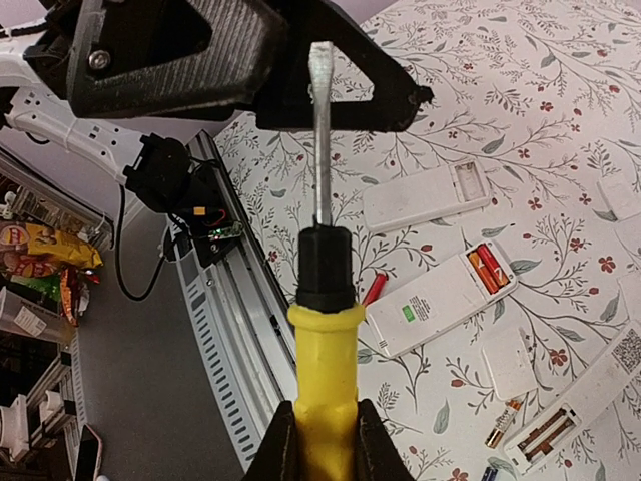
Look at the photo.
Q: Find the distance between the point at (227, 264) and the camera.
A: Approximately 44.6 cm.
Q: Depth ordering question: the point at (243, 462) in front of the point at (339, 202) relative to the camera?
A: yes
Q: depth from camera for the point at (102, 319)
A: I'd estimate 54.3 cm.
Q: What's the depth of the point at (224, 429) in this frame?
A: Estimated at 33.7 cm.
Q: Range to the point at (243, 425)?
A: Maybe 32.9 cm.
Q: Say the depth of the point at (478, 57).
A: That's 39.7 cm.
